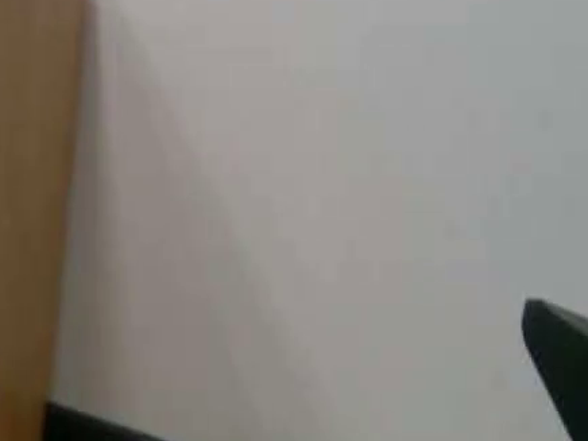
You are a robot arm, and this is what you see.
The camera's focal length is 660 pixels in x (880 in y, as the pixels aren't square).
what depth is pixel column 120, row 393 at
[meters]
0.722 meters

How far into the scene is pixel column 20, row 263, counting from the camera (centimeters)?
54.9 centimeters

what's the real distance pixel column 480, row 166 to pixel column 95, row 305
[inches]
16.1 inches

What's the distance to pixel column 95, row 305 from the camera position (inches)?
27.4 inches

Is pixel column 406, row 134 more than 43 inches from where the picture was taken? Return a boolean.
False

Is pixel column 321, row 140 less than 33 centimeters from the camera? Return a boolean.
False

